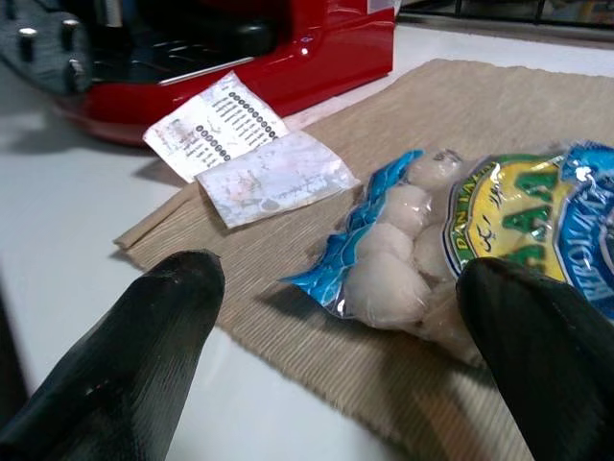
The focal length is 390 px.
With the bag at (451, 250) as zero, what's the depth of the point at (243, 135)?
Around 11.0cm.
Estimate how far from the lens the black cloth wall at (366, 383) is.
I can't see the black cloth wall here.
